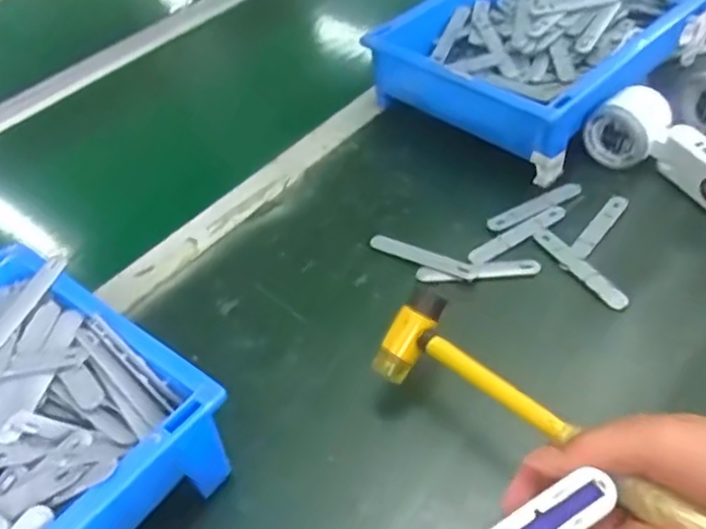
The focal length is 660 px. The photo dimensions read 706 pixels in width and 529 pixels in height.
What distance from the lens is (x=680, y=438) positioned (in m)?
0.32

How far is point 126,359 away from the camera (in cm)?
39.7

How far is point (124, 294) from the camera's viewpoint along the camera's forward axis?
20.73 inches

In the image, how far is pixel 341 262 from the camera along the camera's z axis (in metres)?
0.54

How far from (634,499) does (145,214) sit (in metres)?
2.21

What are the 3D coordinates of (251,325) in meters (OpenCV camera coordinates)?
(-0.078, 0.047, 0.511)

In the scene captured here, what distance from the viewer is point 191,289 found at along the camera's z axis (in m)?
0.53

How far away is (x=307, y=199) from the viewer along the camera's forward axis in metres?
0.59

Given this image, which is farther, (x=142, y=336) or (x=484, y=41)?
(x=484, y=41)

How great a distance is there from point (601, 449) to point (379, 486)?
0.493ft

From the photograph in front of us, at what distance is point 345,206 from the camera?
586mm

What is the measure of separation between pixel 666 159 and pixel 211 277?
15.55 inches

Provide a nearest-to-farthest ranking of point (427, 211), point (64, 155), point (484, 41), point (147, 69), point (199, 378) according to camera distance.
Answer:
point (199, 378), point (427, 211), point (484, 41), point (147, 69), point (64, 155)

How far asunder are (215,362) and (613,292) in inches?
11.78

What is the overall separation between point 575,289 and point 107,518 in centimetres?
35.4

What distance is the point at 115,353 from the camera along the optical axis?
1.308 feet

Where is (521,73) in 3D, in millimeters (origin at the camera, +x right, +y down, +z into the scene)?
(155, -176, 611)

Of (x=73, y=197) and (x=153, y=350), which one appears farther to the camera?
(x=73, y=197)

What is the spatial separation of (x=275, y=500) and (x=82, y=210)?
2.19 meters

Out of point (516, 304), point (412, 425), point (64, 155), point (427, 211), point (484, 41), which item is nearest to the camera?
point (412, 425)

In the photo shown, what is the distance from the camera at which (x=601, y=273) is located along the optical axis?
0.50 meters

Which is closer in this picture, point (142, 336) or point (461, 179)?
point (142, 336)

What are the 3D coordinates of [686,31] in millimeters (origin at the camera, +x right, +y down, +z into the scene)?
(336, -234, 667)
